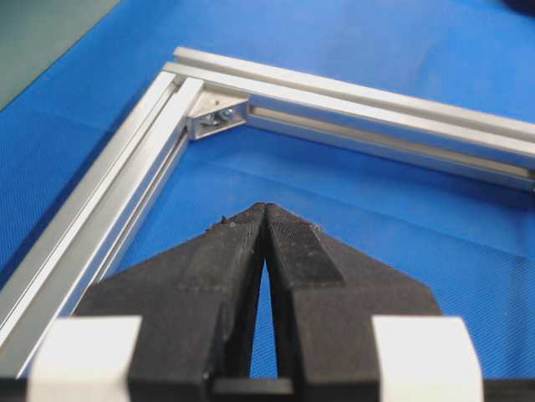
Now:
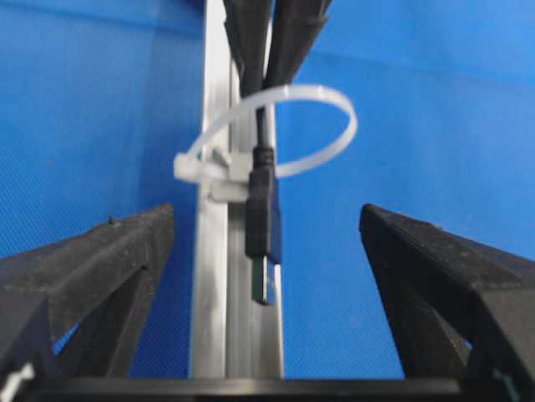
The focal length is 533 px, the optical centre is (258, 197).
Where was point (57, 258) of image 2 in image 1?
on the gripper
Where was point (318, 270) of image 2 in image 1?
out of view
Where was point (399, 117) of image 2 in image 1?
out of view
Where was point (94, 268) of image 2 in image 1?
on the gripper
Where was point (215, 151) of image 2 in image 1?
out of view
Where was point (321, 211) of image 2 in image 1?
out of view
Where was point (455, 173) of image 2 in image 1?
out of view
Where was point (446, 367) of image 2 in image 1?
on the gripper
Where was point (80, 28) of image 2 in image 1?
[475, 257]
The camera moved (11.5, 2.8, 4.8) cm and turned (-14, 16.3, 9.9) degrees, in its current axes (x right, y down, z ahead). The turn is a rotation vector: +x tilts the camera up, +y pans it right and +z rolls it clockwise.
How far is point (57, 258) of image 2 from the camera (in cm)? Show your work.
Same point in image 1: it moves with the camera, so can't triangulate
Estimated depth ≈ 9.3 cm
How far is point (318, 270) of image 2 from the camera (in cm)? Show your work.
Same point in image 1: out of view, so can't triangulate
Estimated depth ≈ 21.5 cm
